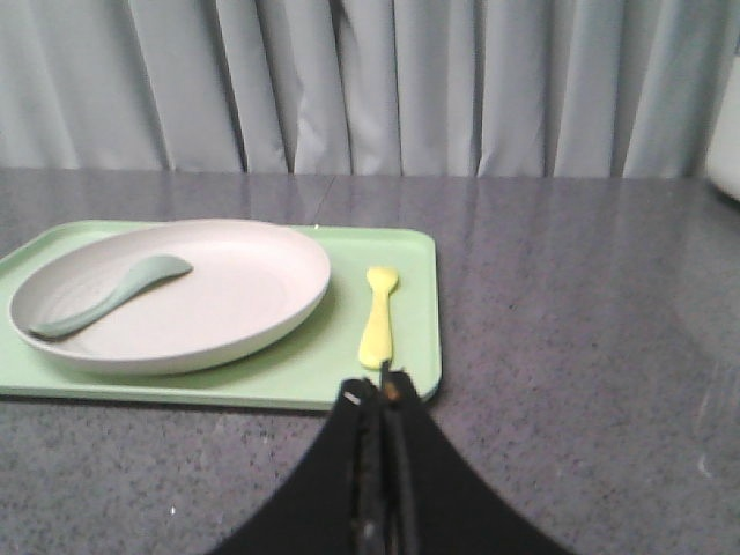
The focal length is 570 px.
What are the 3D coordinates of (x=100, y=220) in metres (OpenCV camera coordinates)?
(-0.289, -0.048, 0.622)

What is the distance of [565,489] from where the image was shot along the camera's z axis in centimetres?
28.4

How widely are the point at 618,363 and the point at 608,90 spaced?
465mm

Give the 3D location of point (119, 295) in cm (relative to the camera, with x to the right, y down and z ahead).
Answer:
(-19.0, 2.4, 44.1)

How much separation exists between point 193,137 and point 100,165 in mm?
152

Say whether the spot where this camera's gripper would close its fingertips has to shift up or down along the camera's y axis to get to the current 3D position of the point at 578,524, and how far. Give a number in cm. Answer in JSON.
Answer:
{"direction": "down", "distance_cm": 8.8}

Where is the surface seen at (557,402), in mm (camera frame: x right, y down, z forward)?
(115, 83, 343)

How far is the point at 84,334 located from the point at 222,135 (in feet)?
1.48

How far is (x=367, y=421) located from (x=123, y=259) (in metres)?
0.46

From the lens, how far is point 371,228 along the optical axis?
600 mm

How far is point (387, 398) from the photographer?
3.96 inches

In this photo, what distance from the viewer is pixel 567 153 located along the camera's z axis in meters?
0.76

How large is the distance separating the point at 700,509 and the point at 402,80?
23.69 inches

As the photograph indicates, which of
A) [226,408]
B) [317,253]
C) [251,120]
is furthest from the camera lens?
[251,120]

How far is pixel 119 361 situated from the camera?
12.94 inches

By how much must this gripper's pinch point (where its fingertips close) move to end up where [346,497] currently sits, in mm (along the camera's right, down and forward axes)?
(-6, -2, -44)

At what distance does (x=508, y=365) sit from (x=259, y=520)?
12.95 inches

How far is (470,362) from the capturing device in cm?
38.0

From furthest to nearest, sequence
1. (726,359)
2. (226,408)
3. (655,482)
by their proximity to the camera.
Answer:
1. (726,359)
2. (226,408)
3. (655,482)

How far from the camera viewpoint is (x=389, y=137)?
77.6 centimetres

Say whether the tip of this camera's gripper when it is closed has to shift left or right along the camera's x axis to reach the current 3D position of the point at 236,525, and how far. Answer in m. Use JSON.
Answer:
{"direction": "left", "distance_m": 0.063}

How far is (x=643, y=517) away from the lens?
0.27 meters

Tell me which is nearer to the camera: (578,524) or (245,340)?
(578,524)

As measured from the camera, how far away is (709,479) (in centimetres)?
28.9

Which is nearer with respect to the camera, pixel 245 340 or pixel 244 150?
pixel 245 340

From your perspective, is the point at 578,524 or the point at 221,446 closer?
the point at 578,524

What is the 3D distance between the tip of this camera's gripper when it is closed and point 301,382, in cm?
25.0
